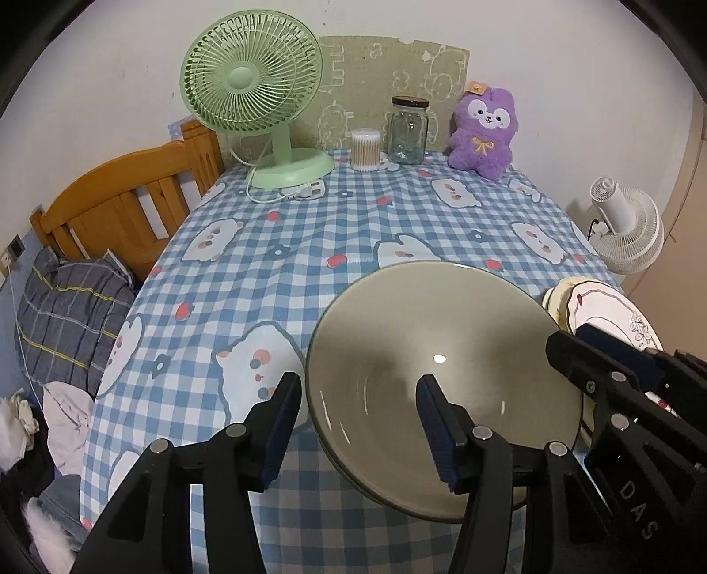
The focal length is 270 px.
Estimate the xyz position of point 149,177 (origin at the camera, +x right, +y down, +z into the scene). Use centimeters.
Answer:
(-53.4, -33.7, 48.6)

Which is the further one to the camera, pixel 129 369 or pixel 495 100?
pixel 495 100

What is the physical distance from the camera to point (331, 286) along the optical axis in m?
0.274

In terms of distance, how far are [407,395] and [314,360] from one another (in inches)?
2.52

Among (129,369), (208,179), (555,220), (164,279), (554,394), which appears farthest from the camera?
(208,179)

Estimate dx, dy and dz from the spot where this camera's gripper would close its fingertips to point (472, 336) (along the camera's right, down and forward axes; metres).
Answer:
(0.069, -0.018, 0.021)

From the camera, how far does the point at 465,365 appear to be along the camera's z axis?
0.502ft

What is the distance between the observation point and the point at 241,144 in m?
0.507

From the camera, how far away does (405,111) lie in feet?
1.318

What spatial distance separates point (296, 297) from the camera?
0.265m

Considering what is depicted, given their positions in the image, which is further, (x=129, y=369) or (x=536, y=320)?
(x=129, y=369)

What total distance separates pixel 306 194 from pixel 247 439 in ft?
1.320

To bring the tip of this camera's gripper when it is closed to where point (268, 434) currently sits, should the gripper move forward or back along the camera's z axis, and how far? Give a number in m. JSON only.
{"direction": "back", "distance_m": 0.060}

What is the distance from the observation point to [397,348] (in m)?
0.149

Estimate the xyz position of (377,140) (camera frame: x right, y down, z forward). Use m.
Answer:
(0.037, -0.302, 0.419)

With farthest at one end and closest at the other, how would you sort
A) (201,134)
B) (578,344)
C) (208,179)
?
(208,179) > (201,134) > (578,344)

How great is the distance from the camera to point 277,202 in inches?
15.50

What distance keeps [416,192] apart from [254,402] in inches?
15.09

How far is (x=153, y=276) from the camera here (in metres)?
0.292

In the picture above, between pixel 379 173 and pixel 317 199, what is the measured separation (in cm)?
14.5

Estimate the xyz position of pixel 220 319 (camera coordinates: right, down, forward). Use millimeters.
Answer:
(-136, 11, 247)

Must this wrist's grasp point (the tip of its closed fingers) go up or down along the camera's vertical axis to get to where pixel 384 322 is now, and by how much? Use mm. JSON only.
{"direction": "up", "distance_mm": 27}

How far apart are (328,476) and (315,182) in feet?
1.415

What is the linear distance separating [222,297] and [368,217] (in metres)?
0.213

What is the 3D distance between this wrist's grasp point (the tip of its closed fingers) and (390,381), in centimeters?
2.2

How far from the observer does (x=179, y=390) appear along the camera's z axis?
19.8cm

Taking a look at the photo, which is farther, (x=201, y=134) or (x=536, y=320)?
(x=201, y=134)
